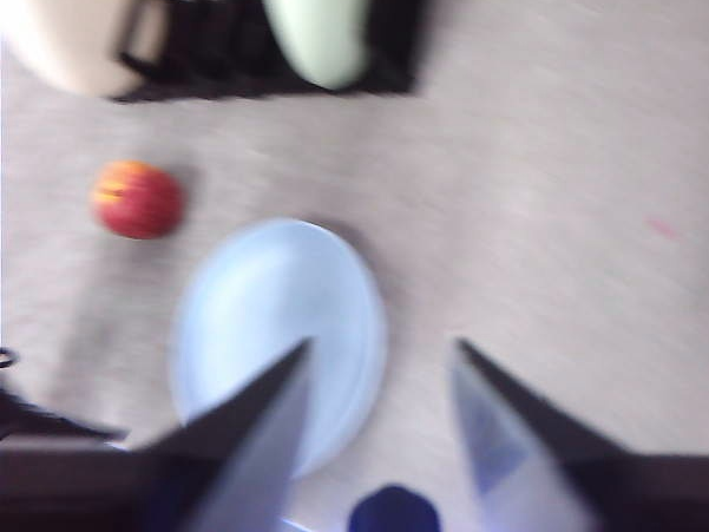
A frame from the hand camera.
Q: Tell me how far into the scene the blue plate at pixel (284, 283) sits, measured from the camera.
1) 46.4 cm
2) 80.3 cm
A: 1) 46.4 cm
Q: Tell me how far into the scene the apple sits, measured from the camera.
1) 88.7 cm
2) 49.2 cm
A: 2) 49.2 cm
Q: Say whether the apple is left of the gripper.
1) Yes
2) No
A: 1) Yes
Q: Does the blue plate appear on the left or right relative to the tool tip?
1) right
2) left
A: 2) left
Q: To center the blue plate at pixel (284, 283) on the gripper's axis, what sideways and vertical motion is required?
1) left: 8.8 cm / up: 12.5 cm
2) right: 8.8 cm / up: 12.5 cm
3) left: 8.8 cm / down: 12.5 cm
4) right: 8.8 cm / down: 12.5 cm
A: 3) left: 8.8 cm / down: 12.5 cm
